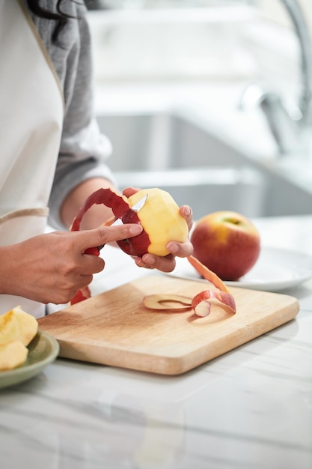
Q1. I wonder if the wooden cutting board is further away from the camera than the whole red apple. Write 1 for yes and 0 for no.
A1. 0

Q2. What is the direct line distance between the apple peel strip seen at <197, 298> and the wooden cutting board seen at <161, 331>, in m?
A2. around 0.1 meters

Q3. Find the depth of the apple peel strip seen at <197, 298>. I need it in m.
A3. around 1.3 meters

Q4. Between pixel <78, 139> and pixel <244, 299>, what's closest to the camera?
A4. pixel <244, 299>

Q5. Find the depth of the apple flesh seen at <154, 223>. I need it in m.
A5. around 1.3 meters

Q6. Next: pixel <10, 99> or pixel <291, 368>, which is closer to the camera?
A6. pixel <291, 368>

